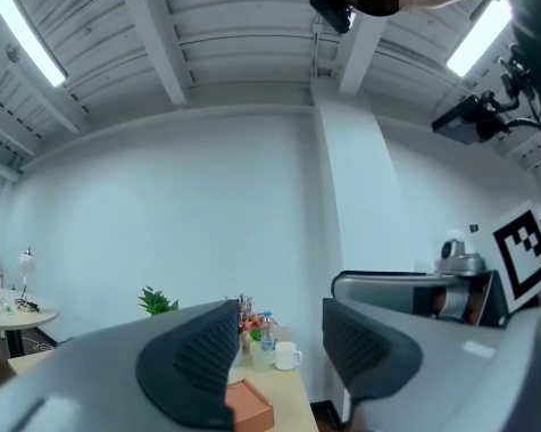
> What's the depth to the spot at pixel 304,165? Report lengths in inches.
roughly 58.6 inches
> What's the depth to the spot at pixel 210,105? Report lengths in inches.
roughly 62.3 inches
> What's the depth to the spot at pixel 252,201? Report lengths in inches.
roughly 54.3 inches
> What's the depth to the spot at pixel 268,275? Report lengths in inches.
roughly 47.5 inches
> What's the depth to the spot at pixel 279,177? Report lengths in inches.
roughly 56.9 inches
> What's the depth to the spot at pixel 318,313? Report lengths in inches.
roughly 43.7 inches
